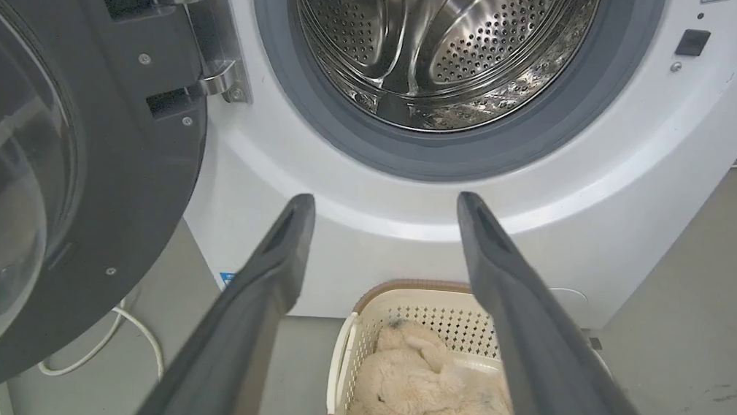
[INFO] Distance (the spot at [446, 387], the plush seen at [430, 395]): 21 millimetres
[INFO] the plush seen at [430, 395] observed depth: 412 millimetres
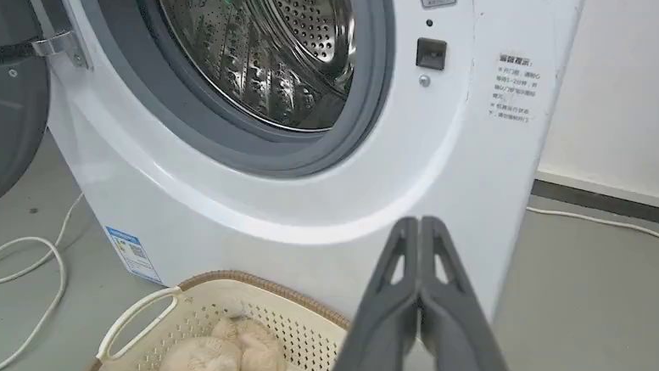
[INFO] Distance (the spot at [549, 366], the spot at [385, 142]): 475 millimetres
[INFO] the spot at [385, 142] observed depth: 384 millimetres
